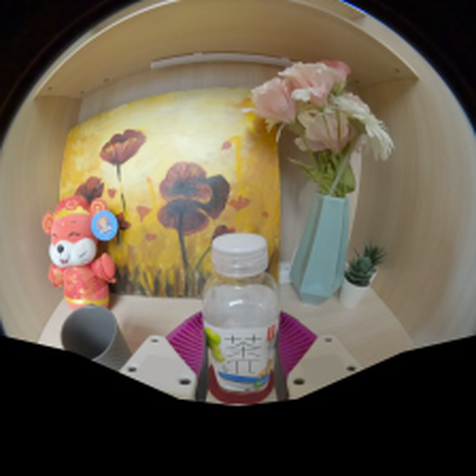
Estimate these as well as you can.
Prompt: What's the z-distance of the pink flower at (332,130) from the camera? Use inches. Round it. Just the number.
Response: 8

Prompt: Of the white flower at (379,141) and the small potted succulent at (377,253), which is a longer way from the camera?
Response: small potted succulent

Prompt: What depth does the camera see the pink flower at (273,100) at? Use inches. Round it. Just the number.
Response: 7

